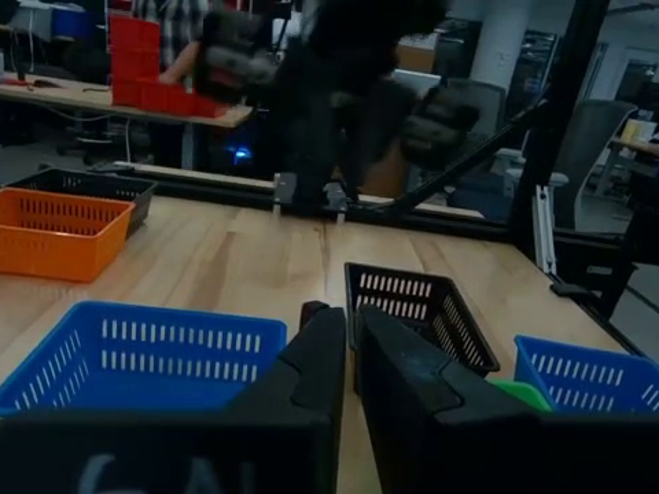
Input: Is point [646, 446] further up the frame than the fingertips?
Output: no
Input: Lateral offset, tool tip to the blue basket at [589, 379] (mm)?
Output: 219 mm to the right
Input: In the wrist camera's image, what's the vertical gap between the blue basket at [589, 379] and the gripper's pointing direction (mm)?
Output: 173 mm down
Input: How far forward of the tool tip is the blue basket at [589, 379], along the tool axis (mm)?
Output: 217 mm
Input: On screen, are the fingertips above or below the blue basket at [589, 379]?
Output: above
